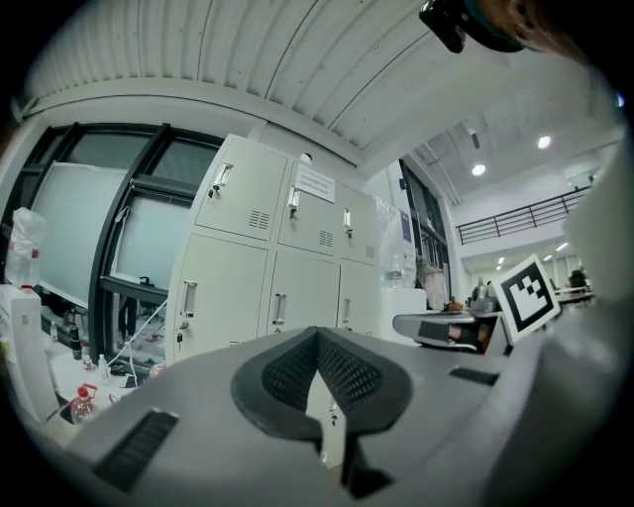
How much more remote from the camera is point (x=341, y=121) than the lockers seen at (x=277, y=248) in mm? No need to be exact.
~739 mm.
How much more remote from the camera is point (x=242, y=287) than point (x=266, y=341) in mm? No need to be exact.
~366 mm.
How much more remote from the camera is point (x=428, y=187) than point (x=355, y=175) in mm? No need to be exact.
~2636 mm.
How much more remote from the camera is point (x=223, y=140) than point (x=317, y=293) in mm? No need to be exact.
~594 mm.
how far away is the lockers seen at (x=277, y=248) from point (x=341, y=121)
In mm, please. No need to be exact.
~1629 mm.
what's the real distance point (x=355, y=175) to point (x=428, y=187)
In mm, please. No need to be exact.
~4553 mm.
